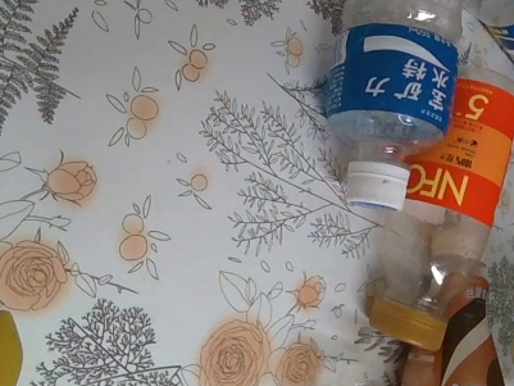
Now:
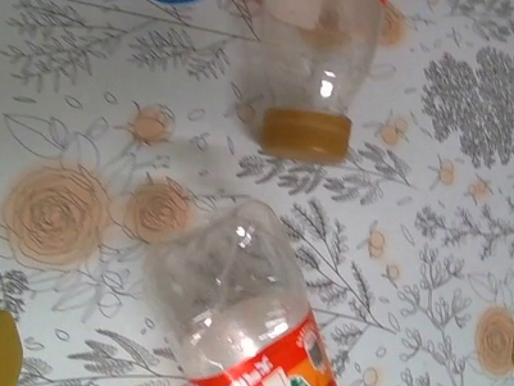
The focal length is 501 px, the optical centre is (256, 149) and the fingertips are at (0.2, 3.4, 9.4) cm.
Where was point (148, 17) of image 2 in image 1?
[327, 201]
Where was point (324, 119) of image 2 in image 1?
[429, 322]
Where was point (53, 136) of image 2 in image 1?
[246, 293]
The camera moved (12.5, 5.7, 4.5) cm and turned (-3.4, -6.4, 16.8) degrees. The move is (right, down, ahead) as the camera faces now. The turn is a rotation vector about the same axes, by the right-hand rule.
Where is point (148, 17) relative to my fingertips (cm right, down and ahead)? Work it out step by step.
In image 1: (327, 201)
Lens distortion: small
Corrected for the turn = (327, 201) rotated by (3.4, 6.4, -16.8) degrees = (392, 141)
Disparity in x = 392 - 148 = 244 px
Pixels from centre = 392 - 256 = 136 px
Depth = (focal length * move right - pixels from centre * move ahead) / disparity = (501 * 12.5 - 136 * 4.5) / 244 = (6262.5 - 612) / 244 = 5650.5 / 244 = 23.2 cm
Right of the camera = (x - centre x) * depth / focal length = (148 - 256) * 23.2 / 501 = -5.0 cm
Down from the camera = (y - centre y) * depth / focal length = (17 - 149) * 23.2 / 501 = -6.1 cm
From the fingertips = (right, down, depth) - fingertips = (-5.0, -6.1, 23.2) - (0.2, 3.4, 9.4) = (-5.2, -9.5, 13.8) cm
Between the fingers? no
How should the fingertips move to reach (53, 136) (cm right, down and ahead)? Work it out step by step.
In image 1: (246, 293)
Lens distortion: small
Corrected for the turn = (246, 293) rotated by (3.4, 6.4, -16.8) degrees = (339, 251)
Disparity in x = 339 - 53 = 286 px
Pixels from centre = 339 - 256 = 83 px
Depth = (focal length * move right - pixels from centre * move ahead) / disparity = (501 * 12.5 - 83 * 4.5) / 286 = (6262.5 - 373.5) / 286 = 5889 / 286 = 20.6 cm
Right of the camera = (x - centre x) * depth / focal length = (53 - 256) * 20.6 / 501 = -8.3 cm
Down from the camera = (y - centre y) * depth / focal length = (136 - 149) * 20.6 / 501 = -0.5 cm
From the fingertips = (right, down, depth) - fingertips = (-8.3, -0.5, 20.6) - (0.2, 3.4, 9.4) = (-8.5, -3.9, 11.2) cm
Between the fingers? no
